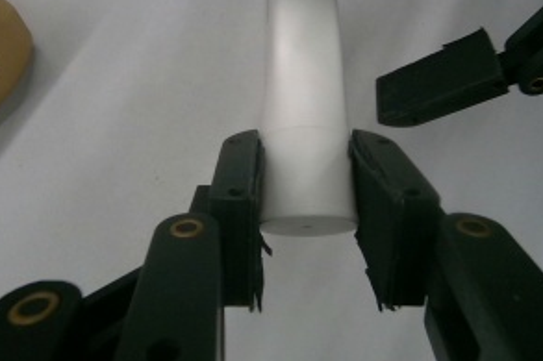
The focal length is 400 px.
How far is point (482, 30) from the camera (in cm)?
12.8
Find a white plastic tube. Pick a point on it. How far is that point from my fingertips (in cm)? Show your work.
Where the fingertips would meet: pixel (297, 167), depth ~ 11.4 cm
White plastic tube: pixel (308, 210), depth ~ 7.7 cm
Ahead = object depth - fingertip depth = 7.7 - 11.4 = -3.7 cm
Right of the fingertips ~ -0.1 cm
Down from the fingertips ~ 0.6 cm
Straight-line distance = sqrt(ahead**2 + right**2 + down**2) = sqrt((-3.7)**2 + (-0.1)**2 + 0.6**2) = 3.7 cm
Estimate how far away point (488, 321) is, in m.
0.05
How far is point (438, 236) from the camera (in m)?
0.07
